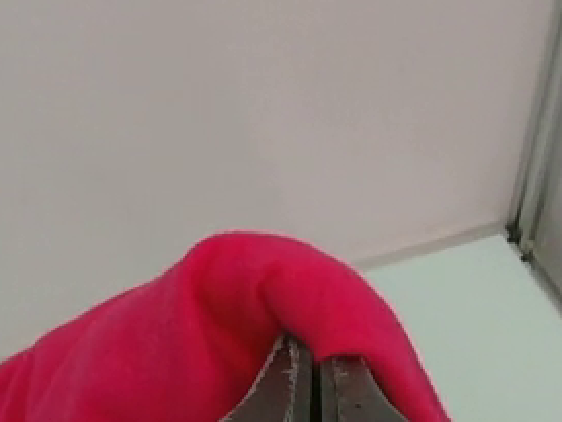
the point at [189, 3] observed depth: 579 mm
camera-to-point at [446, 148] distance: 757 mm
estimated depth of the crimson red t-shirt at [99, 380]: 152 mm
